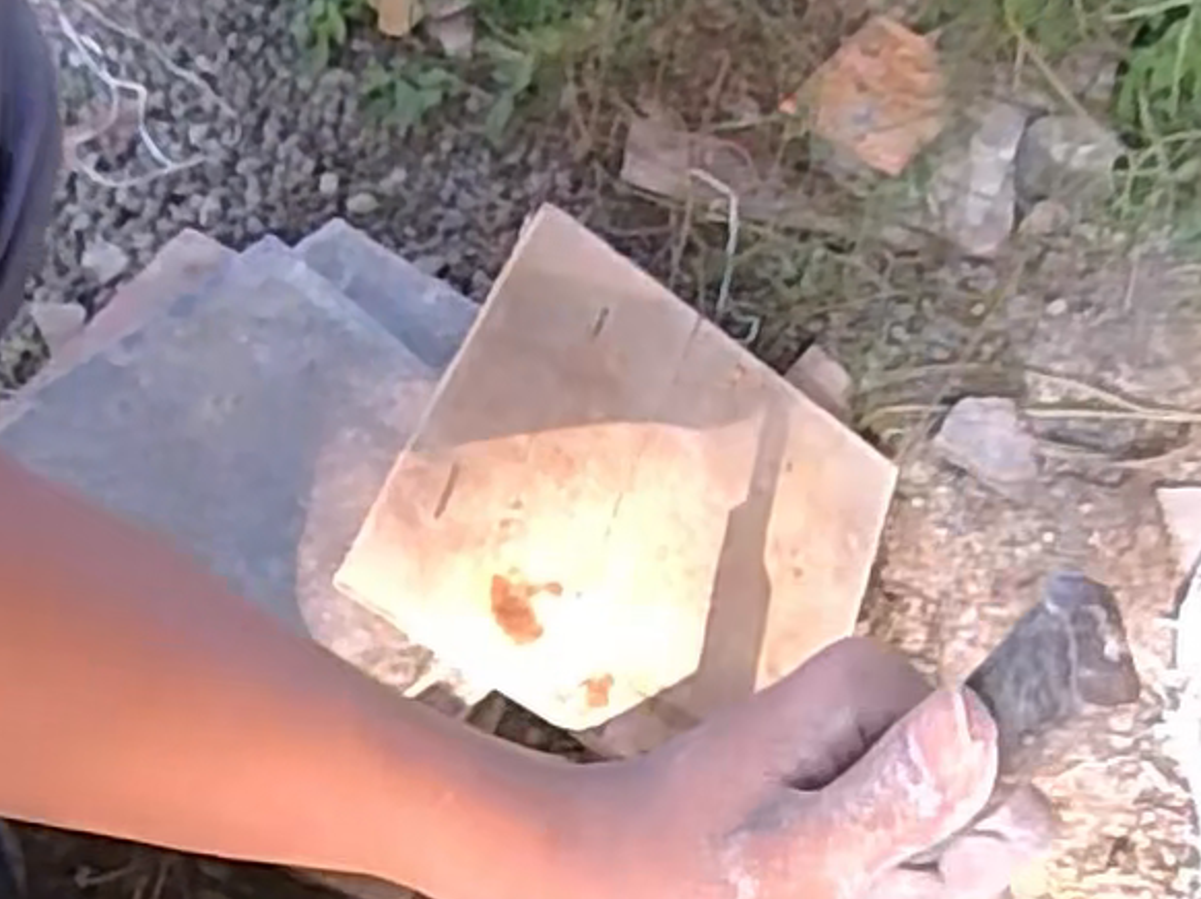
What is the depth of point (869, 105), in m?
0.853
